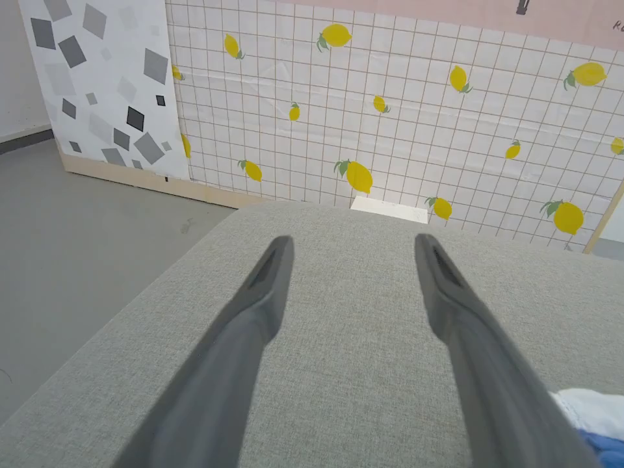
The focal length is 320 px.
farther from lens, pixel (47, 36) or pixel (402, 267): Pixel (47, 36).
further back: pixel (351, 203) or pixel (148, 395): Pixel (351, 203).
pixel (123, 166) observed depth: 116.1 cm.
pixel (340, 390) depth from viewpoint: 21.8 cm.
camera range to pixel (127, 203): 112.6 cm.
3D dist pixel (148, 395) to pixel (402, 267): 24.1 cm.
